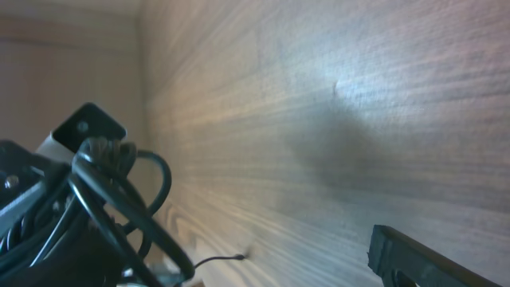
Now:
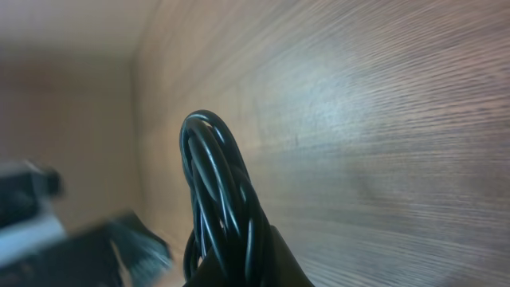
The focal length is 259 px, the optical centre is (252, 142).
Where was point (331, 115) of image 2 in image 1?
[390, 49]
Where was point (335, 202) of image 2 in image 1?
[386, 166]
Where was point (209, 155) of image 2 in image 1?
moved
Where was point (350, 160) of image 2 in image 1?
[414, 110]
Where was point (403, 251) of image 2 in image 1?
[492, 234]
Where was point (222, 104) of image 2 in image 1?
[238, 52]
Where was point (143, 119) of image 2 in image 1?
[151, 81]
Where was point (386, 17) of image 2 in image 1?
out of view
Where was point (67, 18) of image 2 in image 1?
out of view
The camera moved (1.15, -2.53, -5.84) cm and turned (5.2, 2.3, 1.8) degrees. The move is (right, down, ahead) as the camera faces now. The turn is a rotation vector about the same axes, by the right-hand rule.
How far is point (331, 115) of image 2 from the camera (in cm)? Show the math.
Same point in image 1: (390, 49)
Lens distortion: small
Corrected for the turn = (390, 49) rotated by (-5.2, -2.3, -1.8) degrees = (371, 72)
Disparity in y = 72 - 115 = -43 px
Pixels from centre = 72 - 142 = -70 px
Depth = (focal length * move down - pixels from centre * move ahead) / disparity = (259 * (-2.53) - (-70) * (-5.84)) / (-43) = (-655.27 - 408.8) / (-43) = -1064.07 / (-43) = 24.7 cm
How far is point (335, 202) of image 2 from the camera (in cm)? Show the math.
Same point in image 1: (386, 166)
Lens distortion: small
Corrected for the turn = (386, 166) rotated by (-5.2, -2.3, -1.8) degrees = (376, 185)
Disparity in x = 376 - 335 = 41 px
Pixels from centre = 376 - 252 = 124 px
Depth = (focal length * move right - pixels from centre * move ahead) / disparity = (259 * 1.15 - 124 * (-5.84)) / 41 = (297.85 - (-724.16)) / 41 = 1022.01 / 41 = 24.9 cm
